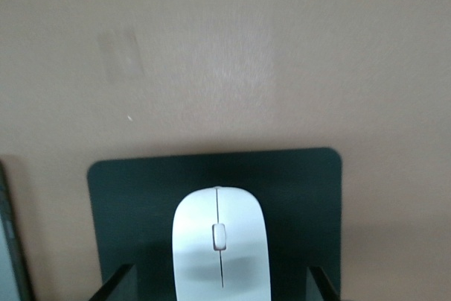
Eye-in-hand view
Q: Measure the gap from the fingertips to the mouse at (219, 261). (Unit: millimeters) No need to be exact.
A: Estimated at 16 mm.
